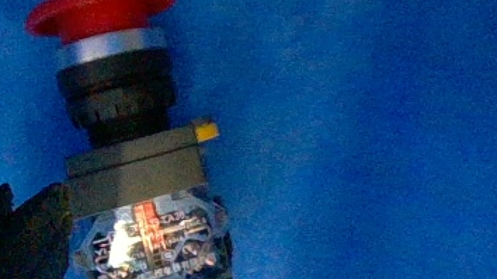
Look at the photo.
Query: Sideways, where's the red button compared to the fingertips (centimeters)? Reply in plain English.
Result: The horizontal offset in the image from the tool tip to the red button is 4.0 centimetres to the left.
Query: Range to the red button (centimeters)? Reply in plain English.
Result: The red button appears at a camera distance of 13.8 centimetres.
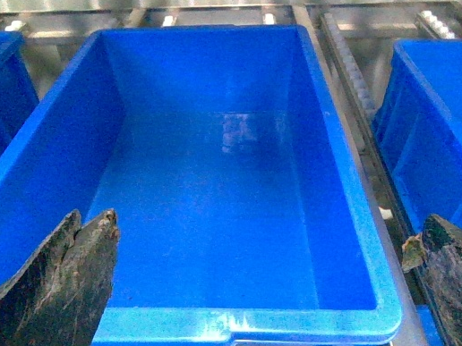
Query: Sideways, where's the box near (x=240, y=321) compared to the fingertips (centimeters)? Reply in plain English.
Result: The horizontal offset in the image from the tool tip to the box is 0.8 centimetres to the left.
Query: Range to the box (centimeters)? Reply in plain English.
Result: The box appears at a camera distance of 22.7 centimetres.
